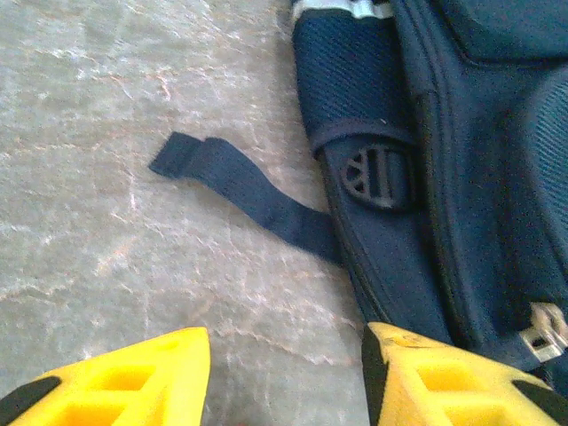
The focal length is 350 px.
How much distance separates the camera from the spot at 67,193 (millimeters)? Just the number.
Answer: 175
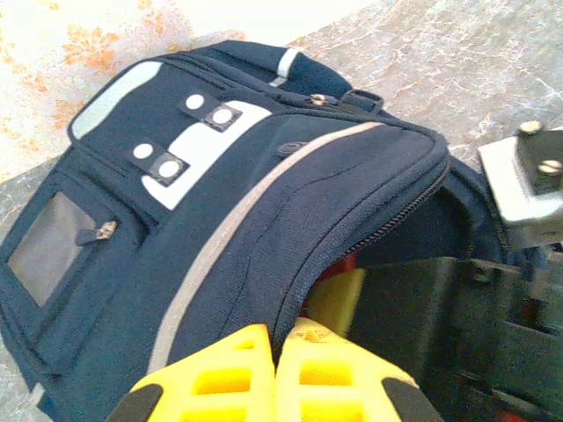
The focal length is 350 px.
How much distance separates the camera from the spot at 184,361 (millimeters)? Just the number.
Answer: 70
